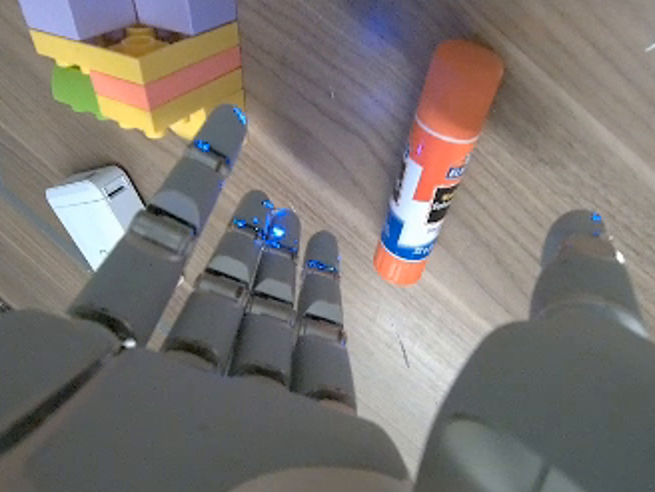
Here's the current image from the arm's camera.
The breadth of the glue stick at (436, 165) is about 2.5 cm.
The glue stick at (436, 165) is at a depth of 18.1 cm.
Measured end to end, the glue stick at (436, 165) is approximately 10.4 cm.
